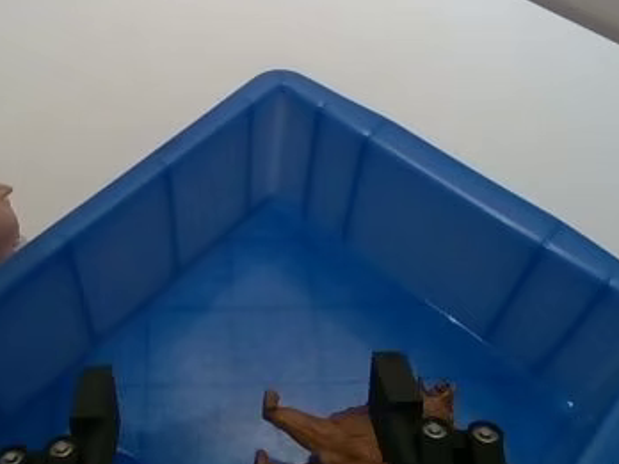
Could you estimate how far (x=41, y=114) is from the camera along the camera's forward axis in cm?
37.1

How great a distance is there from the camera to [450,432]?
156 mm

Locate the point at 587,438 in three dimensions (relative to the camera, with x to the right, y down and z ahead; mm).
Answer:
(81, 61, 220)

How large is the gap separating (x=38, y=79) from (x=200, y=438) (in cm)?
23.5

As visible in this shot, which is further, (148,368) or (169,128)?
(169,128)

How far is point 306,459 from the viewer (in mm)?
267

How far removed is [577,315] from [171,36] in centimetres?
27.5

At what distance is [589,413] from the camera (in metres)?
0.25

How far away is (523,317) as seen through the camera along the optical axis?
0.28 m

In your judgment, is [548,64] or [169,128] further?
[548,64]

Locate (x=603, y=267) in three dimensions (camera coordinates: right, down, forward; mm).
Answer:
(98, 12, 248)

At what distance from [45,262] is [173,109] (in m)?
0.17

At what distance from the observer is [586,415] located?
259 millimetres

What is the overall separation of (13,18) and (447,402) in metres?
0.33

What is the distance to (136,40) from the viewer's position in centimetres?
40.9

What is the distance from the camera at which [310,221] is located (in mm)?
328

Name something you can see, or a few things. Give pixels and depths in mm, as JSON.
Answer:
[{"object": "reddish-brown doll", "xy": [331, 452], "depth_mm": 249}]

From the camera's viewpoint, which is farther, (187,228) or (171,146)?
(187,228)
